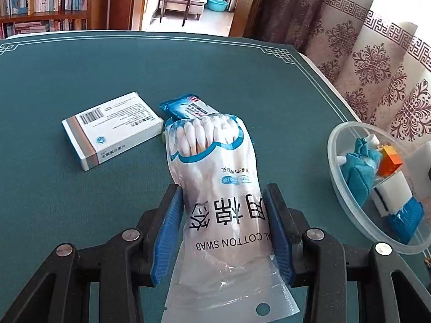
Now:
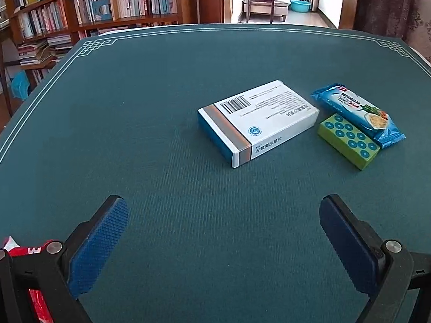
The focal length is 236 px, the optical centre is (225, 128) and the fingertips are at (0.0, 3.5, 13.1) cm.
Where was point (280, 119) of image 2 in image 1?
[125, 129]
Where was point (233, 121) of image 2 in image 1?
[86, 131]
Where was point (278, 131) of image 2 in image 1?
[121, 140]
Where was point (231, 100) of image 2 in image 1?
[89, 112]
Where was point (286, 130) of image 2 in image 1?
[128, 138]
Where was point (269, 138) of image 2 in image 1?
[112, 146]
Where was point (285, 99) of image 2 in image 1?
[134, 110]
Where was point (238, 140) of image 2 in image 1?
[86, 147]
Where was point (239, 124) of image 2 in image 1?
[90, 134]
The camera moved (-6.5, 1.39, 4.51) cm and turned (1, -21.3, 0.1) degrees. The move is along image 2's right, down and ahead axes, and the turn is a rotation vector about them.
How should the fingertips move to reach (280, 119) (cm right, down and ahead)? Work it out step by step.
Same point in image 1: (125, 129)
Lens distortion: too large to triangulate
Estimated depth ≈ 21.1 cm
Right of the camera ≈ 5.1 cm
Down from the camera ≈ -0.9 cm
From the fingertips = (right, down, depth) - fingertips = (5.1, -0.9, 21.1) - (0.0, 3.5, 13.1) = (5.1, -4.4, 8.0) cm
Between the fingers? no
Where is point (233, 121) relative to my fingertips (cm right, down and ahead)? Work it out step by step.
Same point in image 1: (86, 131)
Lens distortion: too large to triangulate
Estimated depth ≈ 20.9 cm
Right of the camera = (x - centre x) × depth / focal length = (233 - 225) × 20.9 / 236 = 0.7 cm
Down from the camera = (y - centre y) × depth / focal length = (121 - 128) × 20.9 / 236 = -0.6 cm
From the fingertips = (right, down, depth) - fingertips = (0.7, -0.6, 20.9) - (0.0, 3.5, 13.1) = (0.7, -4.1, 7.8) cm
Between the fingers? no
